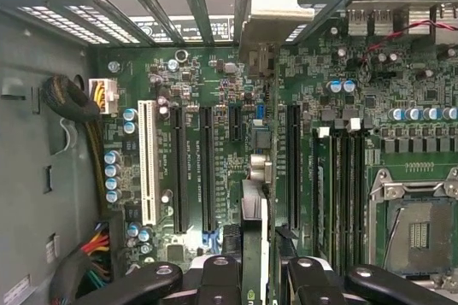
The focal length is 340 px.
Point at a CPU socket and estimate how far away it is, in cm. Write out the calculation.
Position in the image: (419, 234)
Endpoints: (418, 181), (418, 276)
Span in pixels = 276 − 181 = 95 px
True span ≈ 7.3 cm
Distance = focal length × true span / span in pixels = 340 × 7.3 / 95 = 26.1 cm
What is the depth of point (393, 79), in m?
0.24
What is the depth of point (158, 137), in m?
0.24
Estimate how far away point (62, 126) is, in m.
0.19
